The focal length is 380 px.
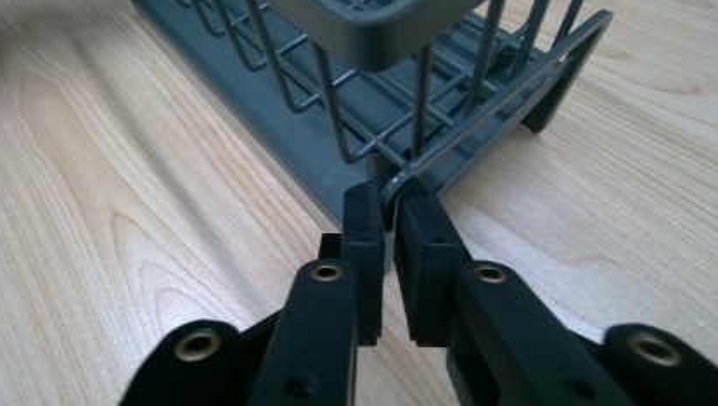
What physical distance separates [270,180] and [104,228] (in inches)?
2.91

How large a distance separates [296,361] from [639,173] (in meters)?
0.158

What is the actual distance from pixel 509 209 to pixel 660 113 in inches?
3.29

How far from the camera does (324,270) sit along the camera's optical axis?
7.1 centimetres

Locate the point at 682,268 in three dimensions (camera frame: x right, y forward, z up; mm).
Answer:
(112, 130, -23)

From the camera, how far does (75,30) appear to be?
22.8 centimetres

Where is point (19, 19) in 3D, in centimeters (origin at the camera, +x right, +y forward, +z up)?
(-21.7, 23.8, 11.8)

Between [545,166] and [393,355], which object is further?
[545,166]

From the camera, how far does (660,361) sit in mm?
54

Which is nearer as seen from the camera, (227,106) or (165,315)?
(165,315)

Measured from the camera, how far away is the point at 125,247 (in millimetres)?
154

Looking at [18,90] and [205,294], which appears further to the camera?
[18,90]

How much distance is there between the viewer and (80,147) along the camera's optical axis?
0.182 meters

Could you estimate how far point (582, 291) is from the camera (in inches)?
5.11

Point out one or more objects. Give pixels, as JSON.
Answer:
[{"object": "basket", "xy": [397, 90]}]

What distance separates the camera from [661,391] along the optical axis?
0.050m

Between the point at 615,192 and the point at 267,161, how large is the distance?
0.470 ft

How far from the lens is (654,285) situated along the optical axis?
0.128 m
